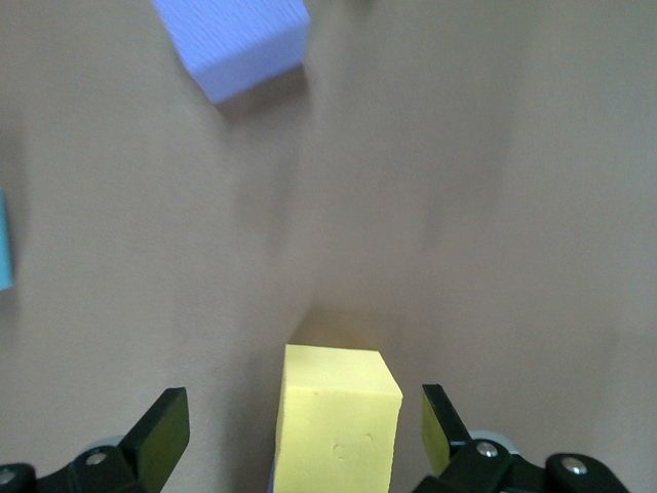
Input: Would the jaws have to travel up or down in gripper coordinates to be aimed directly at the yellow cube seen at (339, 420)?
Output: Down.
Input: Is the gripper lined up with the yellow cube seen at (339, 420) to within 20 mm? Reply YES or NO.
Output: NO
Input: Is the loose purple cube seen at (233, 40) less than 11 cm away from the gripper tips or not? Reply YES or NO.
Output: NO
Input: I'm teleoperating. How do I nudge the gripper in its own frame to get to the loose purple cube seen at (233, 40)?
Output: 3.3 cm left, 15.1 cm up and 3.2 cm forward.
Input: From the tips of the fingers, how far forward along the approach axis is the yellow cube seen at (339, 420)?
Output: 3.4 cm forward.
